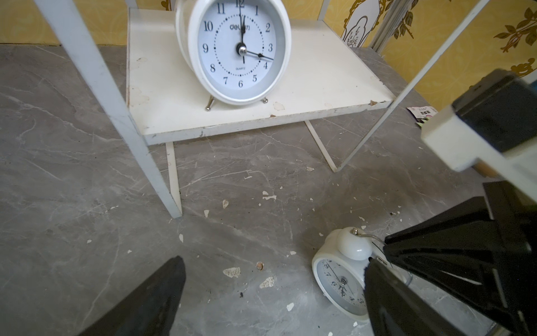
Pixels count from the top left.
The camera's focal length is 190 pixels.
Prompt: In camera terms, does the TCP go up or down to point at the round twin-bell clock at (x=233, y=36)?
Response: up

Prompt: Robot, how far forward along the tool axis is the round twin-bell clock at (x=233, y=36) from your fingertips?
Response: 0.091 m

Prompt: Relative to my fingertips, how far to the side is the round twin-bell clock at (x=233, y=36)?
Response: 0.025 m left

